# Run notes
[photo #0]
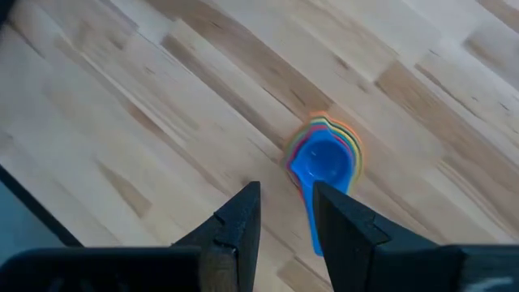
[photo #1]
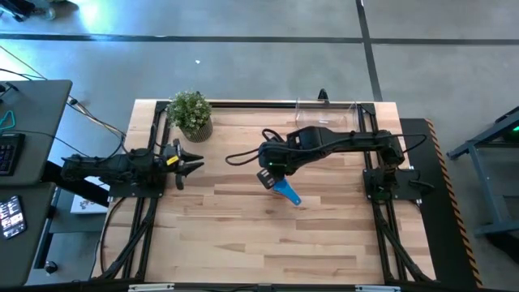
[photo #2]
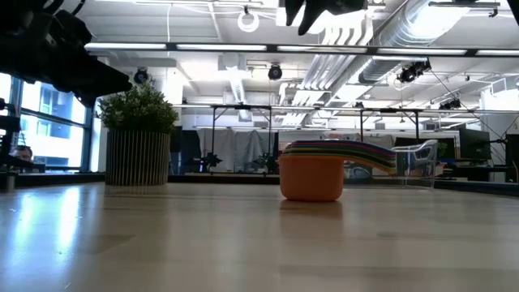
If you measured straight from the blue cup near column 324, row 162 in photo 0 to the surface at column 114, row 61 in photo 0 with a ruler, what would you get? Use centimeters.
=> I'd say 32.3 cm.
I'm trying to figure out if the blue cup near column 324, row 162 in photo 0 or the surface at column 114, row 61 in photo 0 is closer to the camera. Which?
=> It looks like the blue cup near column 324, row 162 in photo 0 is nearer.
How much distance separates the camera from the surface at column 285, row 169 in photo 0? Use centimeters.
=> I'd say 34.1 cm.
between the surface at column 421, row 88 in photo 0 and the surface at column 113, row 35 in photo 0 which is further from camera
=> Looks like the surface at column 113, row 35 in photo 0.
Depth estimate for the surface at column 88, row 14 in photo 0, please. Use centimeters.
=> Looks like 37.1 cm.
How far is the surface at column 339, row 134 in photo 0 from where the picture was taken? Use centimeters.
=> Estimated at 26.1 cm.
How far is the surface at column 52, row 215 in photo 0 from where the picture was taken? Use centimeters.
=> Somewhere near 41.1 cm.
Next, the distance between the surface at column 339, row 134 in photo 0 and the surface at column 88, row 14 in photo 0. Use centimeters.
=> Roughly 38.5 cm.
